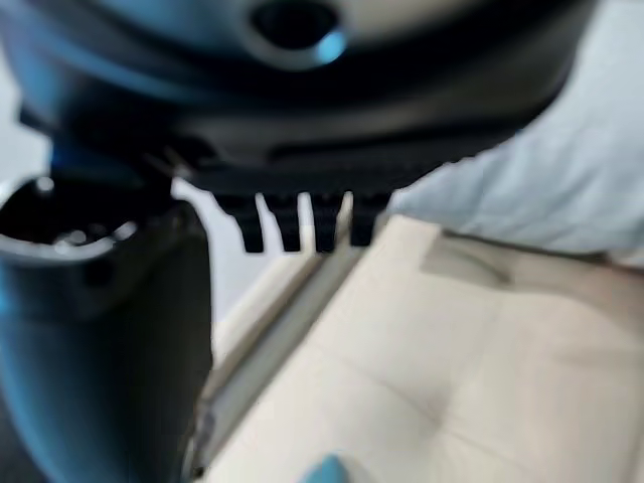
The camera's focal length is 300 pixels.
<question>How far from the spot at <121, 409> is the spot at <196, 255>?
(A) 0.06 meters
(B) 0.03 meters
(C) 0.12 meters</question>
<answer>B</answer>
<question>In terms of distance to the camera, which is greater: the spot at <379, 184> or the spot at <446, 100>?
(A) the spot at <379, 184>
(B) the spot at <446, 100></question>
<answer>A</answer>
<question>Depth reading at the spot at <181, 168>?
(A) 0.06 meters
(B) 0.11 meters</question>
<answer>A</answer>
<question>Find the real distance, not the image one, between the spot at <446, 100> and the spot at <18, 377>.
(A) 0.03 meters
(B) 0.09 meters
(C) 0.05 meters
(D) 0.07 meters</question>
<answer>B</answer>
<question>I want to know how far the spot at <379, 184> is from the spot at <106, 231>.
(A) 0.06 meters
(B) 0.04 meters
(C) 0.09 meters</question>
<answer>A</answer>
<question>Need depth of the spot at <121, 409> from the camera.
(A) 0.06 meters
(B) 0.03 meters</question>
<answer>A</answer>
